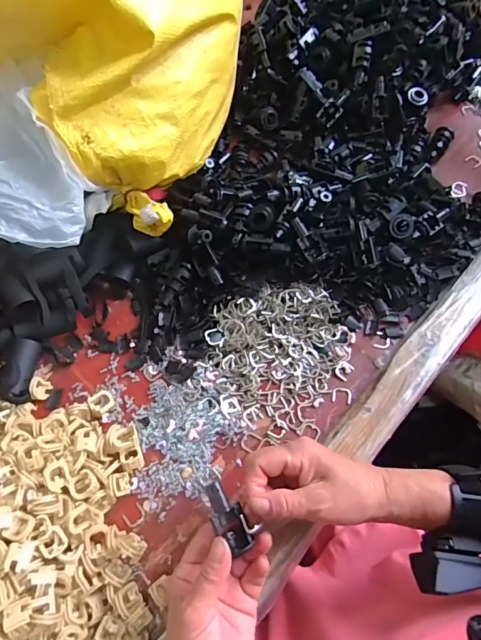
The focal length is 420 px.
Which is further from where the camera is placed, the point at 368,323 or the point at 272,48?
the point at 272,48

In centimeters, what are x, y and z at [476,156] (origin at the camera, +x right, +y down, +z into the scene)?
(32.5, -22.5, 58.3)

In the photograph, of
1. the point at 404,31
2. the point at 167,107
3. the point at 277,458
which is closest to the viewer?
the point at 277,458

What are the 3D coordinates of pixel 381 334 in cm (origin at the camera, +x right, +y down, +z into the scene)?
(15.8, 1.6, 47.4)

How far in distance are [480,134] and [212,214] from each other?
420 mm

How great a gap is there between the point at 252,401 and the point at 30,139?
1.136ft

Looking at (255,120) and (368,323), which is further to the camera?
(255,120)

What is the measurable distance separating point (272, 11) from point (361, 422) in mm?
612

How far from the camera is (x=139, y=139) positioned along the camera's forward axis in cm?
42.1

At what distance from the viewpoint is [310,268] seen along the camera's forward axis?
471mm

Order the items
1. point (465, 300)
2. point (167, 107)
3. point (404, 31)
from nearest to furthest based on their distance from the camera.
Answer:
point (167, 107) < point (465, 300) < point (404, 31)

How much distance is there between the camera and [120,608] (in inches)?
13.75

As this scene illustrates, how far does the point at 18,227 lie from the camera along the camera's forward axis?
1.354ft

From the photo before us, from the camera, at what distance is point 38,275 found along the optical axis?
0.451 m

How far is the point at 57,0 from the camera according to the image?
343mm

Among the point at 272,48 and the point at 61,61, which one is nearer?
the point at 61,61

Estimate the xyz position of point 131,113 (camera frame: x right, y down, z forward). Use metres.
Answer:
(-0.107, -0.204, 0.413)

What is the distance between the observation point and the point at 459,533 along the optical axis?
1.070 feet

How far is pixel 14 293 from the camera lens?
1.482 feet

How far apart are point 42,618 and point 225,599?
14.7 centimetres

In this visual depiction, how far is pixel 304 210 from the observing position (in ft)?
1.570

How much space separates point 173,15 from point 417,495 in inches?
18.14

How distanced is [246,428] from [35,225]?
0.958 ft
